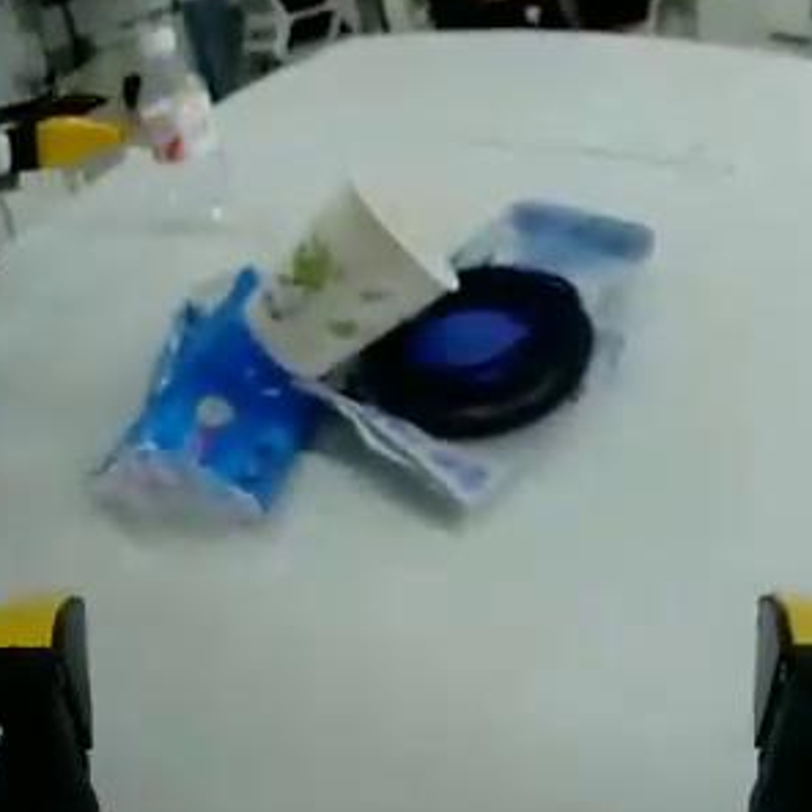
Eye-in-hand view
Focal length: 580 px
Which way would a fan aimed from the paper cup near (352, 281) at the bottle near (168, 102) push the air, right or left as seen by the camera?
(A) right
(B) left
(B)
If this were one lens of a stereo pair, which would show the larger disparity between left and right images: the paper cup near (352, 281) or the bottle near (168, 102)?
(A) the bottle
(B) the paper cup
(B)
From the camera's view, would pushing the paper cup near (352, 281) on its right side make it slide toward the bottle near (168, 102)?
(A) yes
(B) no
(A)
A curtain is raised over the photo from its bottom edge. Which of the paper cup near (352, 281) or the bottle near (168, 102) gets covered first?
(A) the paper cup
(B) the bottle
(A)
